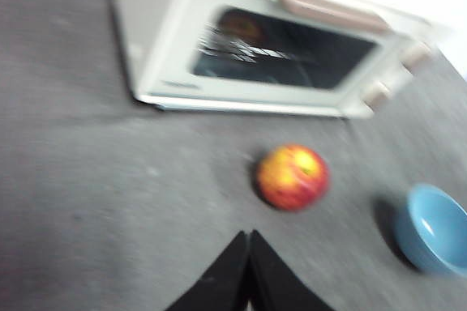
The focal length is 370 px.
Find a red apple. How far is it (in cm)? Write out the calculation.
Position in the image: (292, 177)
Endpoints: (263, 198), (319, 156)
Span in pixels = √((319 − 263)² + (198 − 156)²) = 70 px
Real span ≈ 7.9 cm
Depth = focal length × real span ÷ span in pixels = 370 × 7.9 ÷ 70 = 41.8 cm
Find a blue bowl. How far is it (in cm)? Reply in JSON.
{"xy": [439, 232], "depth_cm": 51.6}
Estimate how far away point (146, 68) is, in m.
0.36
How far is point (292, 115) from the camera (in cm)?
55.4
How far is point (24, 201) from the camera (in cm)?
30.7
